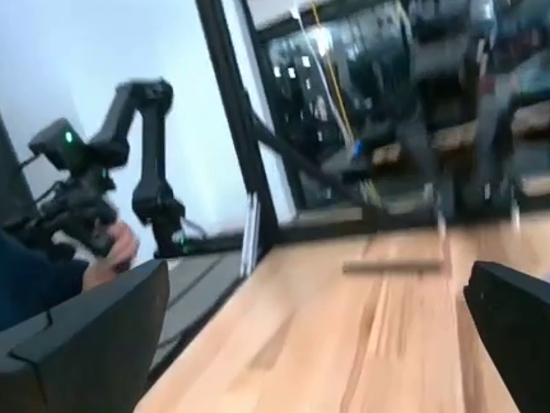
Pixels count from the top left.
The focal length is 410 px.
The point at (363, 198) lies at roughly 0.717 meters from the camera.
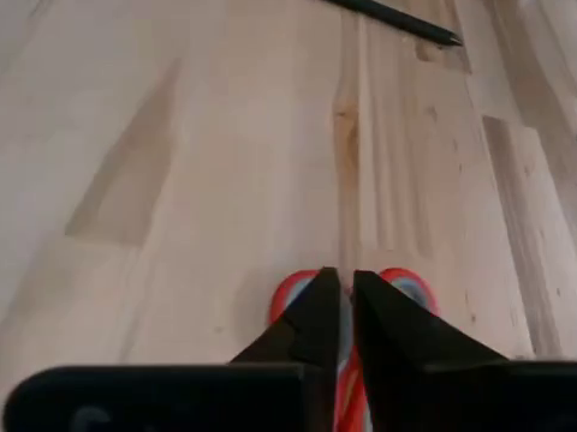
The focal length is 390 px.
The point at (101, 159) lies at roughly 0.179 meters from the camera.
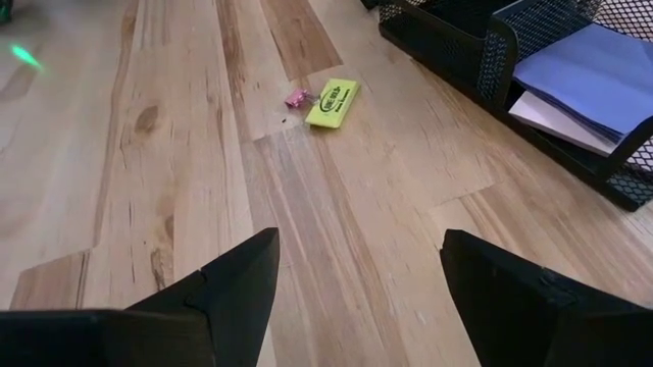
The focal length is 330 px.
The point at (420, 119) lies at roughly 0.205 meters from the camera.
